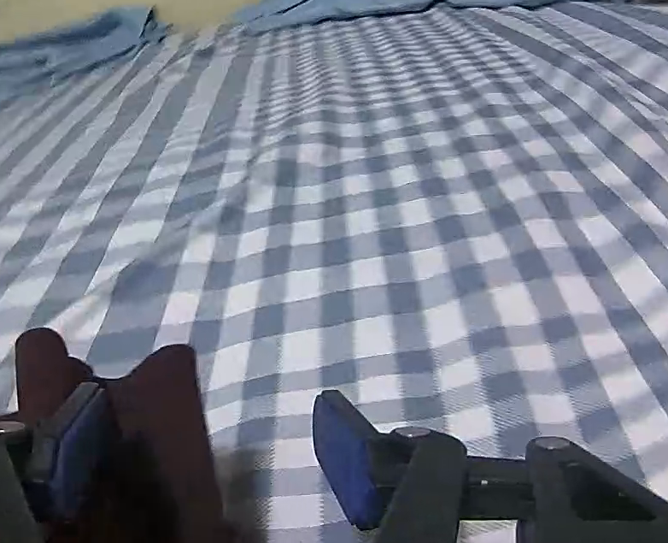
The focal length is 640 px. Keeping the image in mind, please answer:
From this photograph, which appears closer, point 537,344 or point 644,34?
point 537,344

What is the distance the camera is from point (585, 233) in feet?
0.98

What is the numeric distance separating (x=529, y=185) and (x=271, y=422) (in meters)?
0.21

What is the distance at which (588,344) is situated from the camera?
234 mm

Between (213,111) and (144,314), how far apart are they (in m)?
0.34

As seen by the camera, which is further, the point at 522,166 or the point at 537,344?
the point at 522,166

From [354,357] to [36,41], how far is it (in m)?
1.05

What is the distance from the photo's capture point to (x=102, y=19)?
1031mm

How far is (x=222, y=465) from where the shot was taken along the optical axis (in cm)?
21.3

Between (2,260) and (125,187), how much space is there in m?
0.11

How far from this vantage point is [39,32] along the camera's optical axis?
1051 mm

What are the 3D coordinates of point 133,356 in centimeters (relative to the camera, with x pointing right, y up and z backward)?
(-9.0, -3.9, -27.8)

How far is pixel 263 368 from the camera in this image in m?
0.26

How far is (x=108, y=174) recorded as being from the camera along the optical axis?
508 millimetres

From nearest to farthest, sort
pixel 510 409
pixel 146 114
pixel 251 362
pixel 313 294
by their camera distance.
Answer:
1. pixel 510 409
2. pixel 251 362
3. pixel 313 294
4. pixel 146 114

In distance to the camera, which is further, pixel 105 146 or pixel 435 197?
pixel 105 146

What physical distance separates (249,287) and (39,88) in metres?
0.85

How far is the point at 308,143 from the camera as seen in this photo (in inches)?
18.14

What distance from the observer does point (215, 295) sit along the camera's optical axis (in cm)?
31.1

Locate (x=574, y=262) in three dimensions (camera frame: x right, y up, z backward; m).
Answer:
(0.111, 0.004, -0.280)

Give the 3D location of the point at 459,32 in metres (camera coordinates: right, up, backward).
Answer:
(0.151, 0.268, -0.689)

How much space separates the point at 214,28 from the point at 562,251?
3.018 ft

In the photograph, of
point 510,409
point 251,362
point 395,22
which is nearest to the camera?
point 510,409
